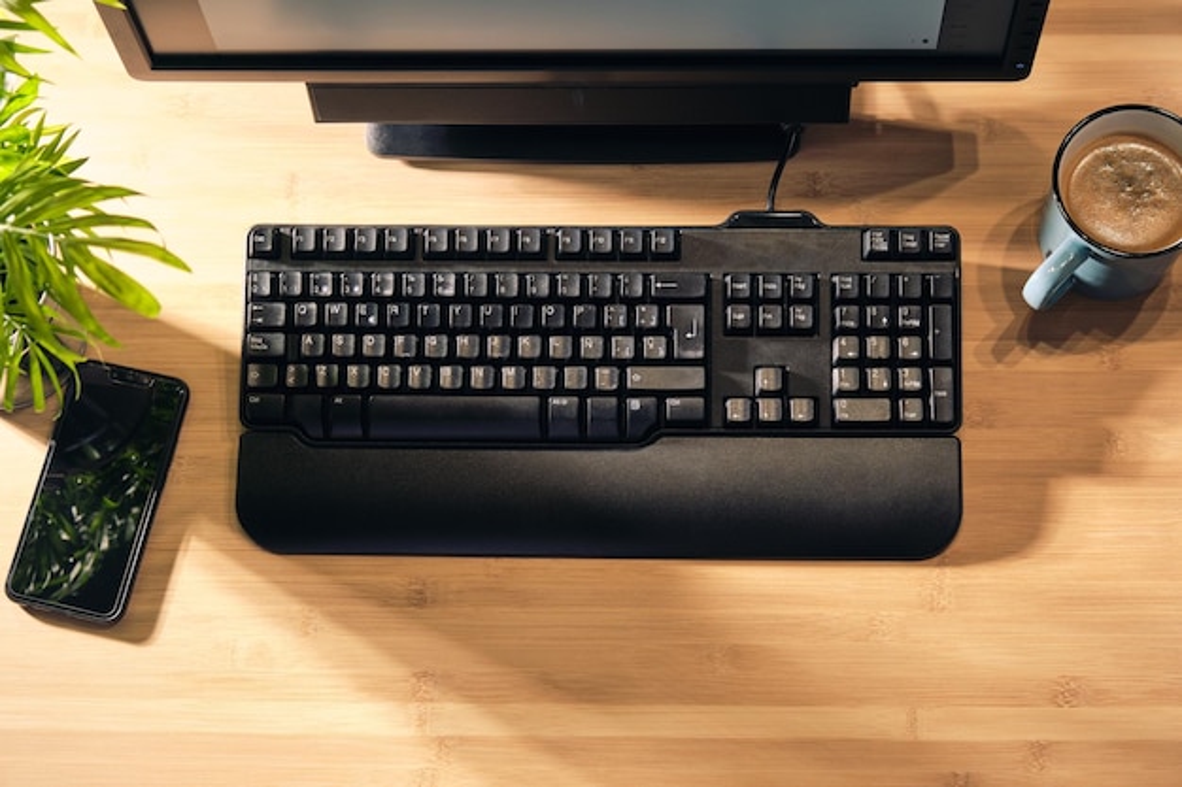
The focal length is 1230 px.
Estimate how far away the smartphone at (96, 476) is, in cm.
78.9
